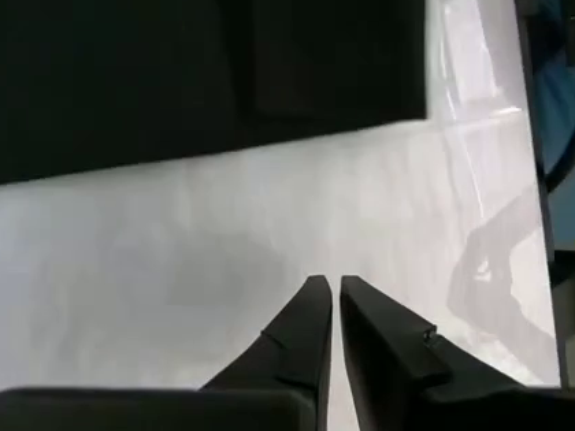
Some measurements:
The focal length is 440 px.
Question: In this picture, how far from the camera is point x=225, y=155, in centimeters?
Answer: 11.8 centimeters

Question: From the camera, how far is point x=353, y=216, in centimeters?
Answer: 13.7 centimeters

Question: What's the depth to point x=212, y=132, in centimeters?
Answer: 11.7 centimeters

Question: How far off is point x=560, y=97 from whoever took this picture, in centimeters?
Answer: 17.1 centimeters

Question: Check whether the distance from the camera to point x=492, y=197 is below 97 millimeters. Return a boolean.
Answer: false

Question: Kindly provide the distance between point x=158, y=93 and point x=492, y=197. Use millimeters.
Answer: 123 millimeters

